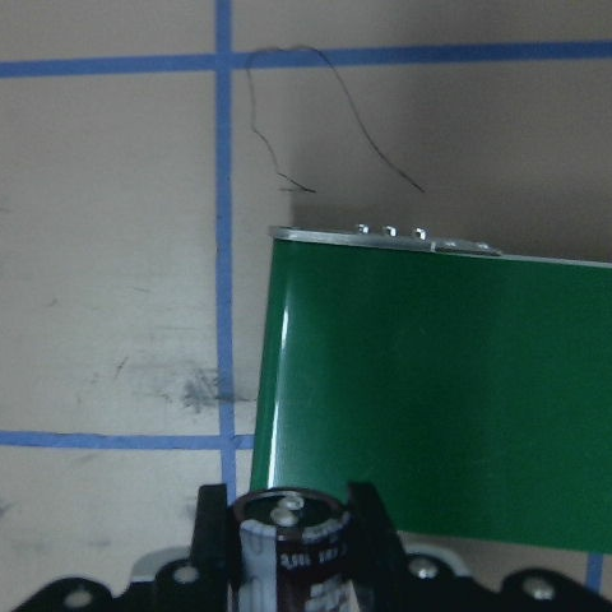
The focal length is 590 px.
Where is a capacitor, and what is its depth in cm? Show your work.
Location: (291, 528)
Edge pixels: (241, 550), (346, 550)
Size in pixels = 346 − 241 = 105 px
Real size ≈ 2.4 cm
Depth = focal length × real size ÷ size in pixels = 590 × 2.4 ÷ 105 = 13.5 cm
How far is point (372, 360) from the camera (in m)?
0.302
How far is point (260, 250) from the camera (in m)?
0.370
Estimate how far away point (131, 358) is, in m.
0.389
